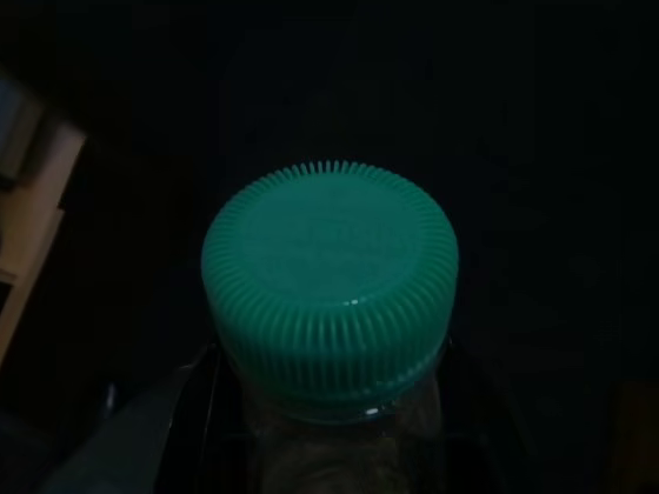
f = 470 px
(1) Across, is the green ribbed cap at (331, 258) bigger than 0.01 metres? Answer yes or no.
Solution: Yes.
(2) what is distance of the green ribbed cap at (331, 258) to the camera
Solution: It's roughly 0.065 metres from the lens.
